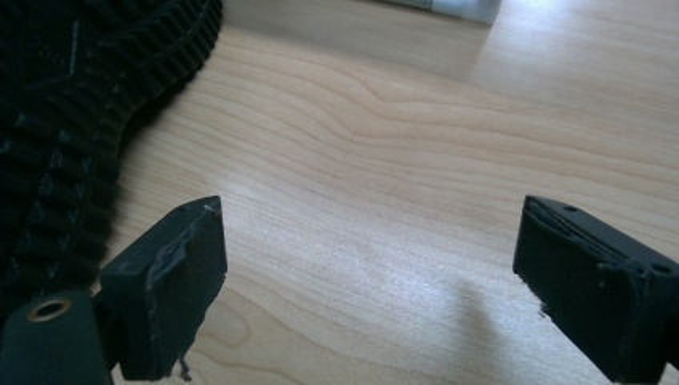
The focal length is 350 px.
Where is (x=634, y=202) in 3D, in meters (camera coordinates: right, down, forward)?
(0.115, 0.004, 0.134)

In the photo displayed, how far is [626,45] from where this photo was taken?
179mm

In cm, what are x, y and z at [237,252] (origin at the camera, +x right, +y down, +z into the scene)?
(-3.9, 2.3, 13.5)

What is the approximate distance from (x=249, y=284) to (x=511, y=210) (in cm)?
10.4

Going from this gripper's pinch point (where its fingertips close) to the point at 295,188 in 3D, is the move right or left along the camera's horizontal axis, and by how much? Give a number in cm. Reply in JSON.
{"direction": "left", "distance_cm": 2.7}

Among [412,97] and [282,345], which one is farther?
[412,97]

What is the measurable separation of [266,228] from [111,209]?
62 millimetres

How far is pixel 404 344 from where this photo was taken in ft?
0.374

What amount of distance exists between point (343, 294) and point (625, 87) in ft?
0.541

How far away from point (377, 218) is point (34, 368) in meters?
0.108

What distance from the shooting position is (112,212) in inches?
5.85

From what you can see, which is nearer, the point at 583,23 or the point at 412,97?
the point at 412,97

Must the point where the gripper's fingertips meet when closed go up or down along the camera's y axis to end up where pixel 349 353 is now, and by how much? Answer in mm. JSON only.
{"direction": "down", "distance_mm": 46}

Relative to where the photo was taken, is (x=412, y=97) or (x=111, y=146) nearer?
(x=111, y=146)

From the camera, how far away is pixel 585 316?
0.070 m

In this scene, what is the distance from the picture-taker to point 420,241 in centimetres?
13.2

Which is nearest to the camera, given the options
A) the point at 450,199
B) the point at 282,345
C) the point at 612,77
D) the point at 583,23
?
the point at 282,345

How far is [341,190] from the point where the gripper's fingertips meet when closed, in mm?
35

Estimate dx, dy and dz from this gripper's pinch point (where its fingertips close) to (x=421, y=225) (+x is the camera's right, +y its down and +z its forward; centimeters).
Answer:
(2.3, 0.6, 2.3)

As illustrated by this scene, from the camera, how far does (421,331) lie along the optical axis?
11.5 centimetres

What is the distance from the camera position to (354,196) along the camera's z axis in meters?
0.144

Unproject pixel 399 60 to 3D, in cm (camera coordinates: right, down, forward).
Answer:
(3.2, -7.0, 18.5)

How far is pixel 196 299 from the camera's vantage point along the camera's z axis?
0.247 ft

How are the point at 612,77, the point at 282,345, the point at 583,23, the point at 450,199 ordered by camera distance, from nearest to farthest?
the point at 282,345, the point at 450,199, the point at 612,77, the point at 583,23

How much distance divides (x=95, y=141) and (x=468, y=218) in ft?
0.485

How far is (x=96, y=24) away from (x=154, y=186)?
68 millimetres

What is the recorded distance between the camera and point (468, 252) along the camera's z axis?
12.8 centimetres
